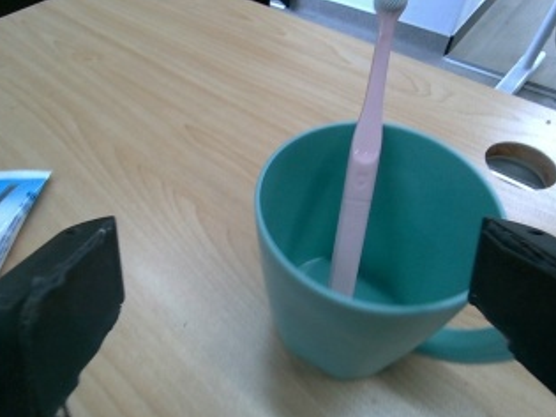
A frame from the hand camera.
distance to the spot at pixel (415, 110) minus distance to the spot at pixel (390, 267) ... 4.7 inches
the spot at pixel (53, 115) distance from lens ... 12.7 inches
more remote of the spot at pixel (473, 59) and the spot at pixel (232, 386) ... the spot at pixel (473, 59)
the spot at pixel (346, 269) depth from viewpoint ... 6.8 inches
the spot at pixel (477, 318) z distance from camera ... 8.4 inches
